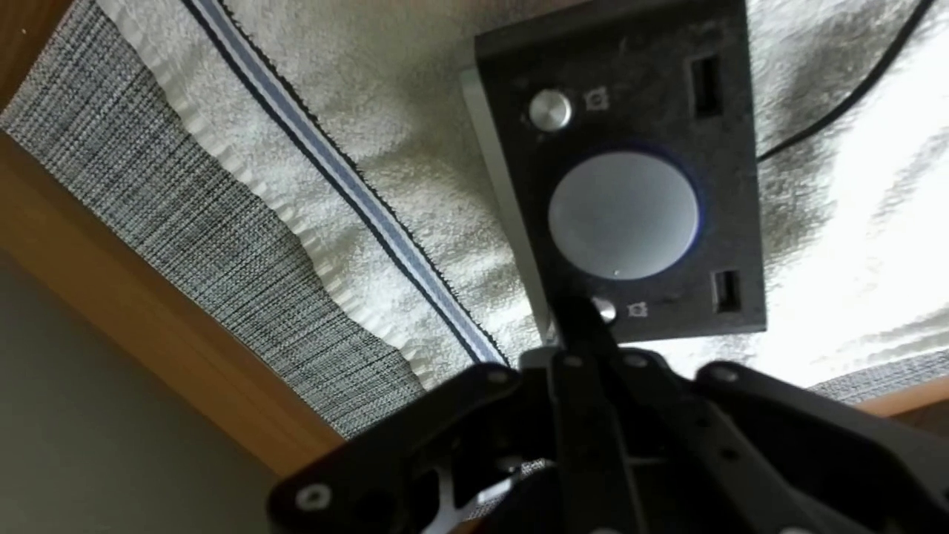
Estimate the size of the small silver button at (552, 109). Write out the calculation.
True span: about 1.1 cm
Edges: (530, 120), (569, 101)
Span in the image = sqrt((569 - 530)^2 + (120 - 101)^2) = 43 px
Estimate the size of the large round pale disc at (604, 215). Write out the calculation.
True span: about 3.9 cm
Edges: (548, 215), (699, 215)
Span in the image = 699 - 548 = 151 px
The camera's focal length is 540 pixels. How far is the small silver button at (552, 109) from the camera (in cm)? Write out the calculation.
Distance = focal length * true span / span in the image = 540 * 1.1 / 43 = 13.8 cm
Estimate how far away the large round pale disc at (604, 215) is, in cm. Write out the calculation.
Distance = focal length * true span / span in the image = 540 * 3.9 / 151 = 13.9 cm
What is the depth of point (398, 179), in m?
0.23
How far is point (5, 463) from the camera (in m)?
0.29
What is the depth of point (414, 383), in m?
0.30
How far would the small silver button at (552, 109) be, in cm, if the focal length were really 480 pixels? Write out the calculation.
Distance = focal length * true span / span in the image = 480 * 1.1 / 43 = 12.3 cm
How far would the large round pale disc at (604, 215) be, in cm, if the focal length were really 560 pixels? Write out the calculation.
Distance = focal length * true span / span in the image = 560 * 3.9 / 151 = 14.5 cm
